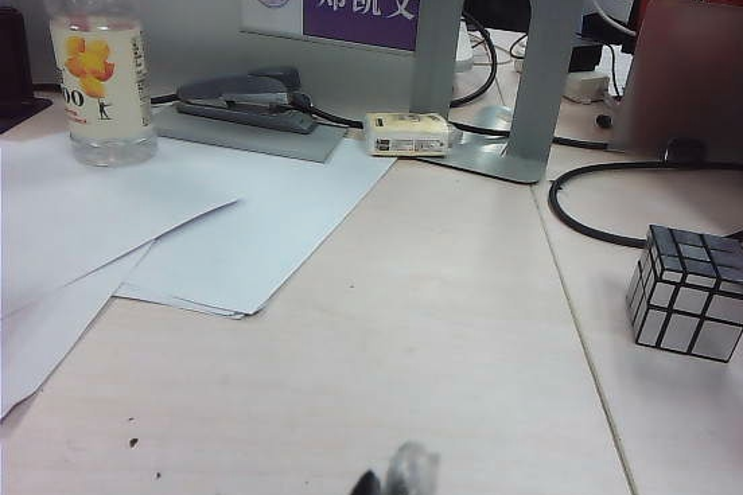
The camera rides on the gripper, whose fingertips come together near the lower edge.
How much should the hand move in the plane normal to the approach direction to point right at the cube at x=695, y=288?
right by 15.4 cm; down by 12.9 cm
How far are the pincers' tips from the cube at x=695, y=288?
30.8 cm
